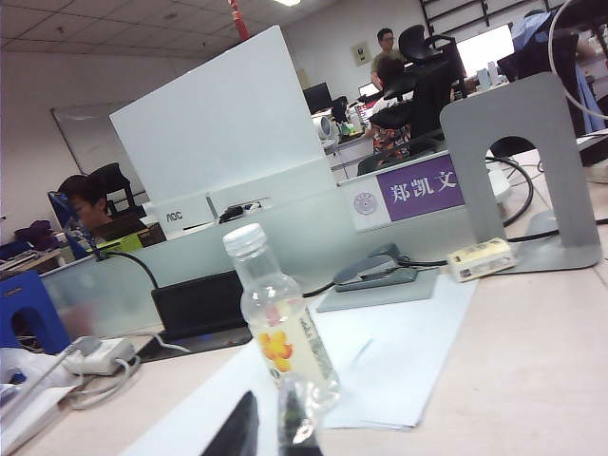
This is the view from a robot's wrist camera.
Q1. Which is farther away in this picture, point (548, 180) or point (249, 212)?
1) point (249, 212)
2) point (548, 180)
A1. 1) point (249, 212)

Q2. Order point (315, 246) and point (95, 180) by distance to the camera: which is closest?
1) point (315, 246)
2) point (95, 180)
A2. 1) point (315, 246)

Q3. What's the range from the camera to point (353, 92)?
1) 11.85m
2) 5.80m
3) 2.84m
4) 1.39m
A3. 2) 5.80m

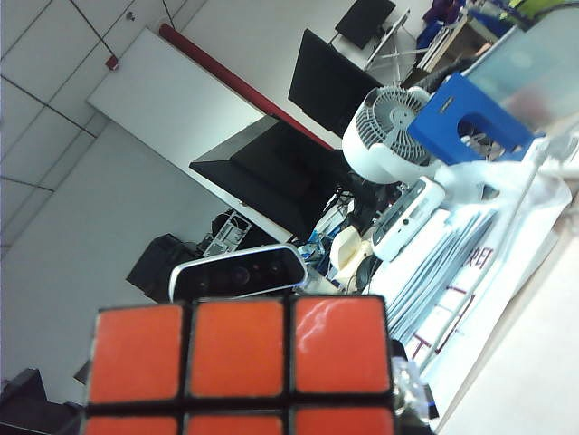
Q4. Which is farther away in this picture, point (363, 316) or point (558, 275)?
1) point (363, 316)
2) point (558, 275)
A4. 2) point (558, 275)

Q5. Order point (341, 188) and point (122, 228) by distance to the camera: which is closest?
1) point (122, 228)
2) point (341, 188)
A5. 2) point (341, 188)

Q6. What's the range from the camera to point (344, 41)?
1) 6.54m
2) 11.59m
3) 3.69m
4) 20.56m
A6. 3) 3.69m

